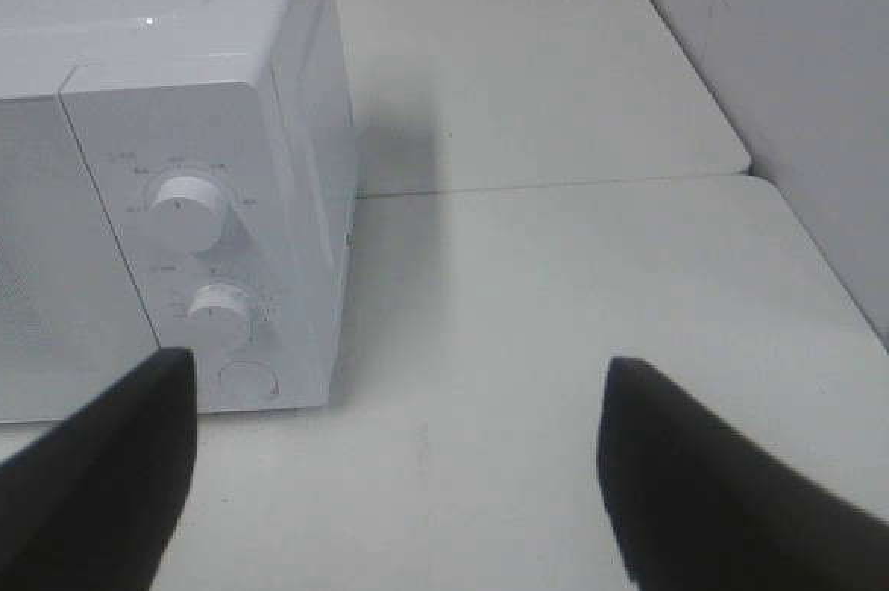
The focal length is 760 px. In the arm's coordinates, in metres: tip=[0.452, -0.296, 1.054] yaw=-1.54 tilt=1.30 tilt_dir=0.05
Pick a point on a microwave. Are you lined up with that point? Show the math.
Microwave: pixel (131, 176)
Going straight down, the gripper lands: below the picture
Error right in the picture: about -0.139 m
Error up in the picture: about 0.237 m
Picture right, in the arm's axes = (cos(yaw), sin(yaw)) = (cos(-1.54), sin(-1.54)) = (0.031, -1.000)
Picture up, in the arm's axes = (-sin(yaw), cos(yaw)) = (1.000, 0.031)
Move = error right * picture right + error up * picture up = -0.139 * (0.031, -1.000) + 0.237 * (1.000, 0.031) = (0.233, 0.146) m
New position = tip + move = (0.452, -0.296) + (0.233, 0.146) = (0.685, -0.150) m
Length of the move = sqrt(0.233^2 + 0.146^2) = 0.275 m
Lined up (within 0.02 m)? 0.275 >= 0.02, so no
